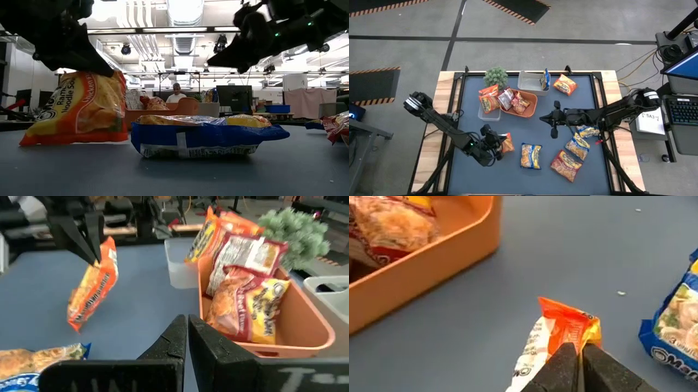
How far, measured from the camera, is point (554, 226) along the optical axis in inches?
12.66

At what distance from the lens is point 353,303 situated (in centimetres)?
21.6

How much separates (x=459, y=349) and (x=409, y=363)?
0.121 ft

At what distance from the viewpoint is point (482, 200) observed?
0.990ft

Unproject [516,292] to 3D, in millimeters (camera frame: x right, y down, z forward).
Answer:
(-5, -1, 263)

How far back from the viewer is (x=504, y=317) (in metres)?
0.246

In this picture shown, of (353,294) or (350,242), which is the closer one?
(353,294)

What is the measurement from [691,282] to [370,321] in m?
0.249

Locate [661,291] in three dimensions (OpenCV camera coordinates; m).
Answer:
(0.123, -0.003, 0.256)

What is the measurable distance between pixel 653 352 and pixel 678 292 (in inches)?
2.00

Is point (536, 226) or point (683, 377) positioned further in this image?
point (536, 226)

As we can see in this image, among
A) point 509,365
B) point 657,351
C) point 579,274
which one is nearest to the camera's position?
point 657,351

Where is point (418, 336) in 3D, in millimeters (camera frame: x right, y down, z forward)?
(-81, 33, 238)

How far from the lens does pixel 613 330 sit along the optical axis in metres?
0.232

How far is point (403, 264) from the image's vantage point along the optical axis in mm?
221

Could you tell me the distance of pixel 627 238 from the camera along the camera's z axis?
30.4 centimetres

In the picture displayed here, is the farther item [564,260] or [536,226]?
[536,226]

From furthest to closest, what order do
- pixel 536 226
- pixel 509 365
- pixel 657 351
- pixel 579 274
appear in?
pixel 536 226 → pixel 579 274 → pixel 509 365 → pixel 657 351

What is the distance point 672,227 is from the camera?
1.030 ft

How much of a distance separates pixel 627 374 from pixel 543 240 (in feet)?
0.801

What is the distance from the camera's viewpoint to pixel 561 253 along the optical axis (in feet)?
0.963

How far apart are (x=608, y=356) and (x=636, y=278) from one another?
0.198 m

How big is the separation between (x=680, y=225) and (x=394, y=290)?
29.2 cm
